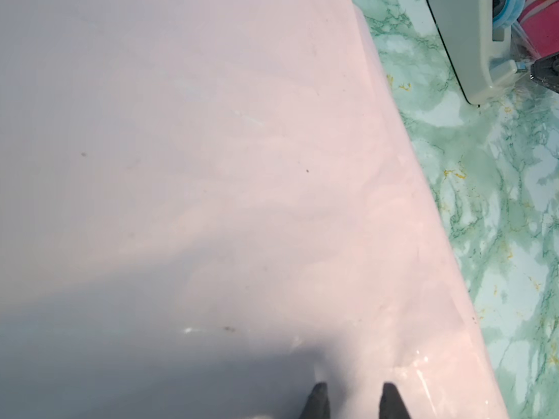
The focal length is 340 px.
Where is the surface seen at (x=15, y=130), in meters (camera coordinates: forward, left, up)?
(0.108, 0.068, 0.020)

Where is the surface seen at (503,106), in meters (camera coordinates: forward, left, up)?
(0.300, -0.222, 0.096)

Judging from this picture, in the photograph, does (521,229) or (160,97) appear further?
(521,229)

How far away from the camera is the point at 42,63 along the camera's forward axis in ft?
0.417

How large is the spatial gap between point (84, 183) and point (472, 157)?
0.269m

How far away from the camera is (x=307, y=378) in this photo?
11.7 cm

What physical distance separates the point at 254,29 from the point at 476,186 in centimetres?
20.9

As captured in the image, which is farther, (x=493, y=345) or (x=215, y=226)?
(x=493, y=345)

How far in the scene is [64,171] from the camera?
0.343 feet

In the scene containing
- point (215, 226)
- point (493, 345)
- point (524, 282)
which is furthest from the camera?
point (524, 282)

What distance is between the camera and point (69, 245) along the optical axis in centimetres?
9.8

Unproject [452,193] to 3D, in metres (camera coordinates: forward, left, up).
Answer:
(0.242, -0.134, 0.012)

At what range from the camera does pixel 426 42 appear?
0.270m

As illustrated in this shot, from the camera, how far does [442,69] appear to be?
10.69 inches

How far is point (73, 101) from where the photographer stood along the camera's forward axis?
0.384 ft

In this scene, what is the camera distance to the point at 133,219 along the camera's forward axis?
0.339 ft

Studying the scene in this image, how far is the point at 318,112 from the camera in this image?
0.446 ft

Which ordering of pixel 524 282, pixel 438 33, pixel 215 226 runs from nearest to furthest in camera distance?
pixel 215 226
pixel 524 282
pixel 438 33

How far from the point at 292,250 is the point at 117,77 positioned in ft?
0.261

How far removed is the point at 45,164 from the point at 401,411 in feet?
0.353

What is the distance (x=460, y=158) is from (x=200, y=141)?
223 mm
